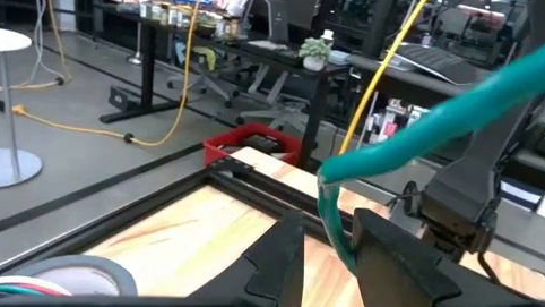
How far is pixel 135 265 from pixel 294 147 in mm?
1980

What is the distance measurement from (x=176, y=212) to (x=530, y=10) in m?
0.491

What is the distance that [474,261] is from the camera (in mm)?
553

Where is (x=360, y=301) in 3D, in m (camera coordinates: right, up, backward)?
(0.108, -0.182, -0.439)

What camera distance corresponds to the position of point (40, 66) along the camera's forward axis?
3.505 m

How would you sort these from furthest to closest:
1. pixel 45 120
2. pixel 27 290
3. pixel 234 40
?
1. pixel 45 120
2. pixel 234 40
3. pixel 27 290

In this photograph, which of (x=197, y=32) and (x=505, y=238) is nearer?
(x=197, y=32)

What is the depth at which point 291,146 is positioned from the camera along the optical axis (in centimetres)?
239.4

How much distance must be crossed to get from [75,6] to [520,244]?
17.129 feet

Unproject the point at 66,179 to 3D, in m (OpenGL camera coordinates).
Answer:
(-1.085, -0.139, -1.957)

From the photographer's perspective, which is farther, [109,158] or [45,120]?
[45,120]

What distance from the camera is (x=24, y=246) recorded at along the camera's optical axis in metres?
1.480

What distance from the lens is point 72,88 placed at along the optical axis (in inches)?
125.35

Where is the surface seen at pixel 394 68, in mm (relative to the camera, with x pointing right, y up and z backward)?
(287, 199, -856)

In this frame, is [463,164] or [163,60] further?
[163,60]

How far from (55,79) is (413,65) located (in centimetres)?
333.4

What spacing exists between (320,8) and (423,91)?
108.40 inches

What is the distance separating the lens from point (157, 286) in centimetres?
40.3

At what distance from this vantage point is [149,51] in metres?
2.820

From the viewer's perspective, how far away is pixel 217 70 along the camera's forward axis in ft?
11.868

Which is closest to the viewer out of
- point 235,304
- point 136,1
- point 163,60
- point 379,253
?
point 235,304

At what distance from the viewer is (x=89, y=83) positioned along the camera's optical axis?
338.2 cm

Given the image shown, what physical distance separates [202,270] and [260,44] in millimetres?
1777
